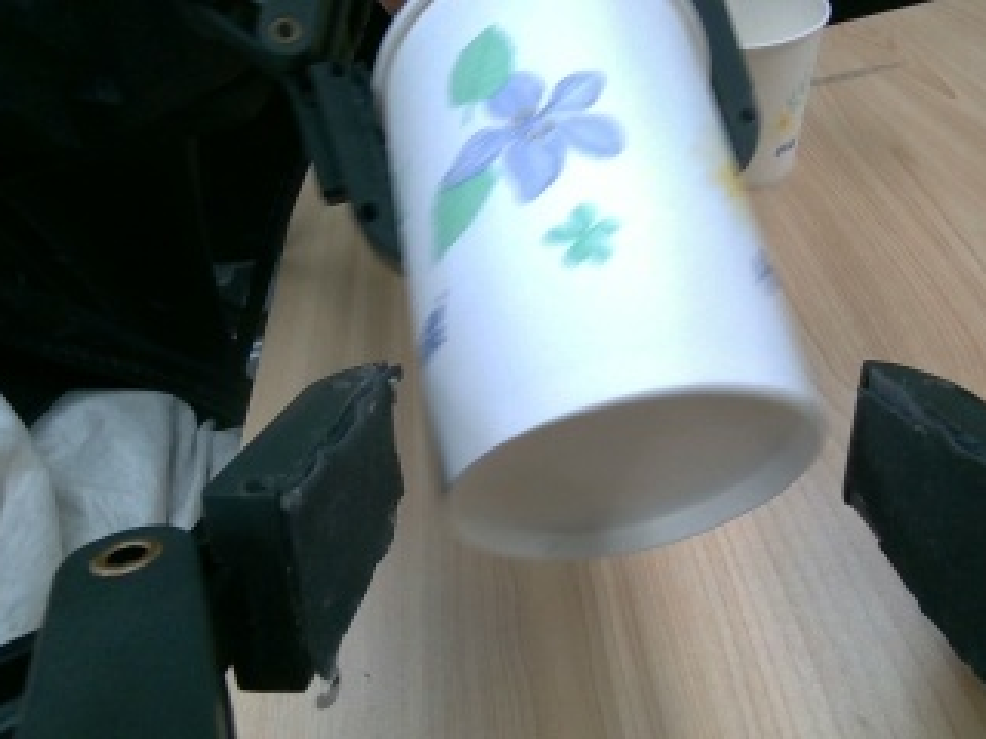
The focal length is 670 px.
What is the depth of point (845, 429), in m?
0.249
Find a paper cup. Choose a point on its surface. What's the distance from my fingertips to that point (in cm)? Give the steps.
Where the fingertips would meet: at (622, 407), depth ≈ 11.2 cm
Paper cup: at (620, 392), depth ≈ 8.0 cm
Ahead = object depth - fingertip depth = 8.0 - 11.2 = -3.2 cm
Right of the fingertips ≈ -0.3 cm
Down from the fingertips ≈ -0.4 cm
Distance = √(ahead² + right² + down²) = √((-3.2)² + (-0.3)² + (-0.4)²) = 3.2 cm
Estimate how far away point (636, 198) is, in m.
0.092
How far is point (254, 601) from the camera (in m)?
0.067
